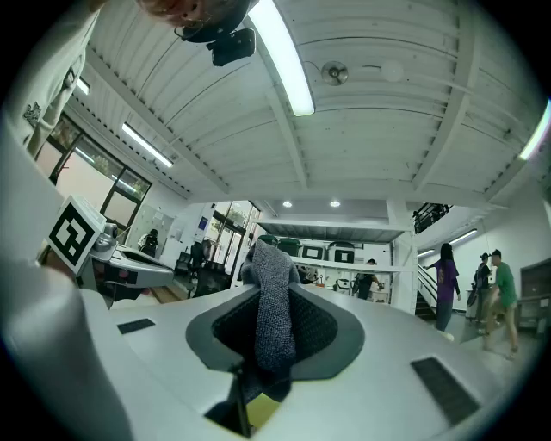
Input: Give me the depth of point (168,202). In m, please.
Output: 3.29m
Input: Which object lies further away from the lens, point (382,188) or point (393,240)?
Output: Point (382,188)
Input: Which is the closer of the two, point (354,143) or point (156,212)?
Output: Point (354,143)
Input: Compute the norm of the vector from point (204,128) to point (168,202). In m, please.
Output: 2.86m
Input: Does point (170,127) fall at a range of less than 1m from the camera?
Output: No
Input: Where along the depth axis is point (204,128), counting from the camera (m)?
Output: 1.62m
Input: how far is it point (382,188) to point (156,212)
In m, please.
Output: 4.98m
